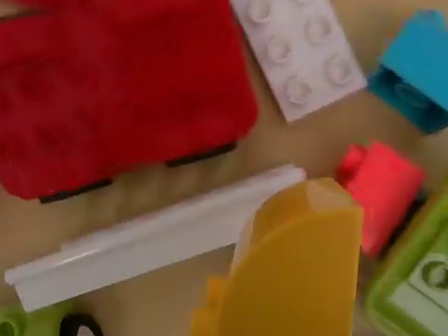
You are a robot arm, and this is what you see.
camera depth of the white brick near (x=291, y=27)	6.7 inches
dist the white brick near (x=291, y=27) to the yellow block near (x=291, y=325)	5.3 inches
the yellow block near (x=291, y=325) depth (from camera)	2.3 inches
less depth (the point at (x=411, y=318) vs the point at (x=27, y=159))	the point at (x=411, y=318)
